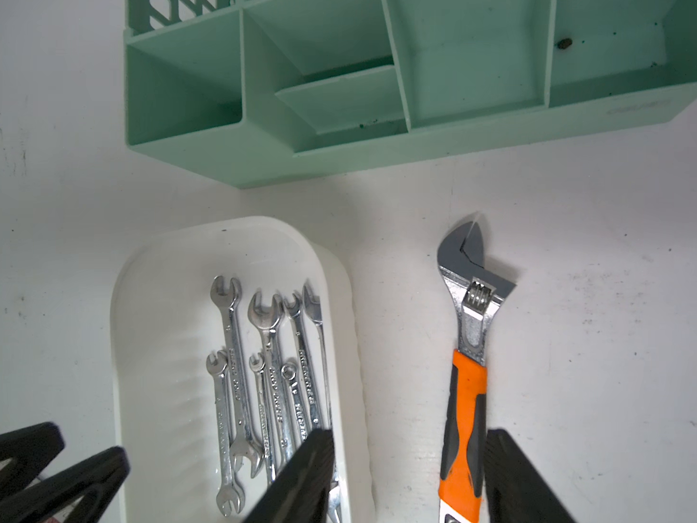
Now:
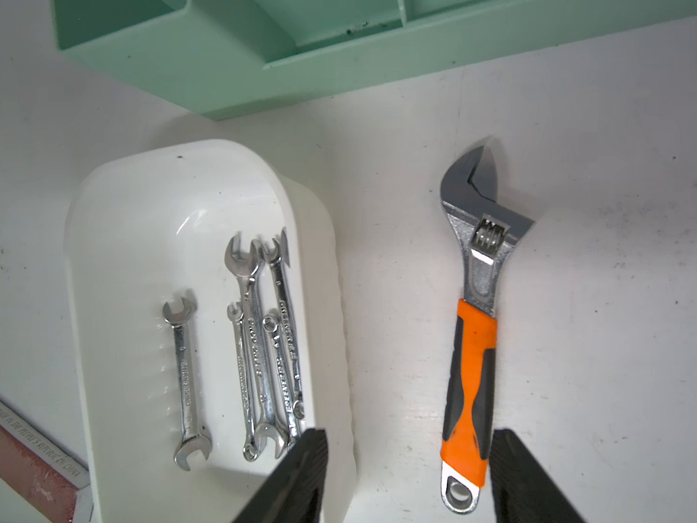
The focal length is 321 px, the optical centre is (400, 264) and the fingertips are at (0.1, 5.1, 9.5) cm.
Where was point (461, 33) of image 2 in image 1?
[453, 136]
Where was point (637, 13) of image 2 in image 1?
[589, 126]
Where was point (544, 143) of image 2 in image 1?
[521, 219]
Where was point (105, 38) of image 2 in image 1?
[172, 140]
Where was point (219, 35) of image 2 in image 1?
[263, 137]
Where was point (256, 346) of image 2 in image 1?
[277, 393]
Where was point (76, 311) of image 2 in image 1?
[121, 366]
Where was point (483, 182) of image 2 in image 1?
[472, 250]
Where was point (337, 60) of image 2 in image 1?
[353, 151]
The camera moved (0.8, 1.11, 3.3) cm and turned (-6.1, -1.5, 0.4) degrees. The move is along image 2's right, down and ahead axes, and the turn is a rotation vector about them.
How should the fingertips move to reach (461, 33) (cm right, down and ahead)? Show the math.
Match in image 1: (453, 136)
Lens distortion: small
With the camera's turn undone = (453, 136) rotated by (6.1, 1.5, -0.4) degrees = (464, 93)
Disparity in y = 93 - 33 = 60 px
Pixels from centre = 93 - 264 = -171 px
Depth = (focal length * move down - pixels from centre * move ahead) / disparity = (321 * 1.11 - (-171) * 3.3) / 60 = (356.31 - (-564.3)) / 60 = 920.61 / 60 = 15.3 cm
Right of the camera ≈ 2.9 cm
Down from the camera ≈ -10.2 cm
Offset = (right, down, depth) - fingertips = (2.9, -10.2, 15.3) - (0.1, 5.1, 9.5) = (2.8, -15.3, 5.8) cm
Between the fingers? no
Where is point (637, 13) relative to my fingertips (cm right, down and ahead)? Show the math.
Match in image 1: (589, 126)
Lens distortion: small
With the camera's turn undone = (589, 126) rotated by (6.1, 1.5, -0.4) degrees = (610, 79)
Disparity in y = 79 - 13 = 66 px
Pixels from centre = 79 - 264 = -185 px
Depth = (focal length * move down - pixels from centre * move ahead) / disparity = (321 * 1.11 - (-185) * 3.3) / 66 = (356.31 - (-610.5)) / 66 = 966.81 / 66 = 14.6 cm
Right of the camera ≈ 10.8 cm
Down from the camera ≈ -10.7 cm
Offset = (right, down, depth) - fingertips = (10.8, -10.7, 14.6) - (0.1, 5.1, 9.5) = (10.7, -15.8, 5.1) cm
Between the fingers? no
